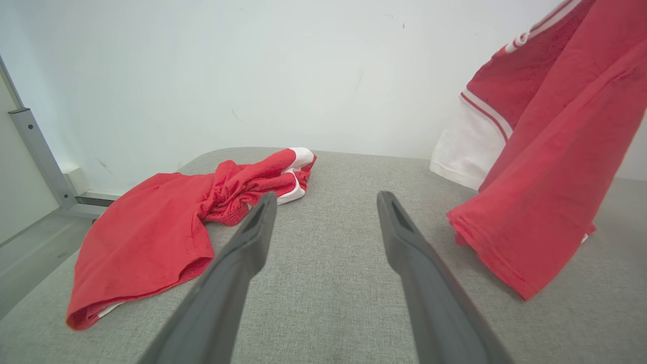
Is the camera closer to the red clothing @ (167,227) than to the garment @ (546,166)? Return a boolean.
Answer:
False
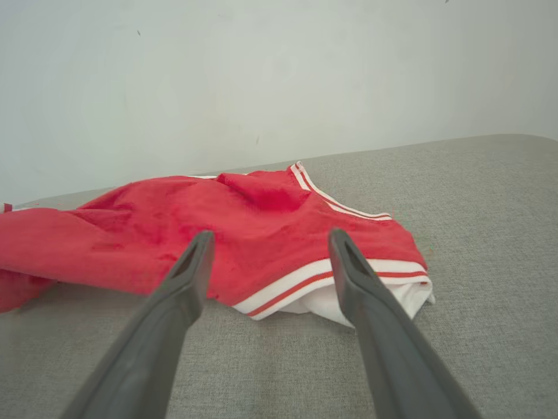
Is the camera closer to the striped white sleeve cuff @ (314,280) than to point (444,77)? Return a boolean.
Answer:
True
